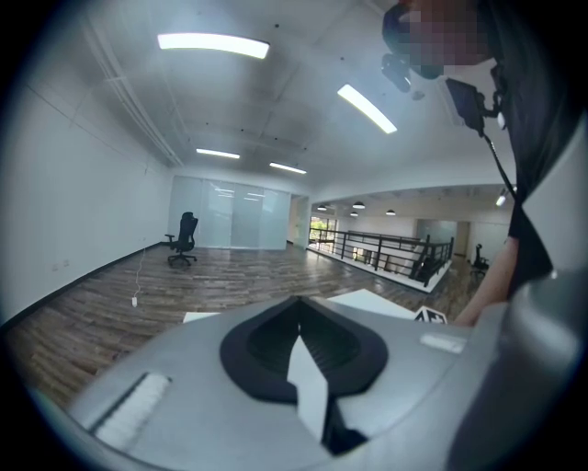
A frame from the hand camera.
[INFO] measured depth of point (290, 144): 13 ft
[INFO] 3D dist point (180, 246) to point (174, 234): 7 ft
[INFO] camera range to point (257, 176): 15 ft
[INFO] front-most of point (339, 297), point (180, 246): point (339, 297)
[INFO] sensor-to-point (254, 175) distance: 15 ft
[INFO] closer one (point (233, 265), point (174, 234)): point (233, 265)
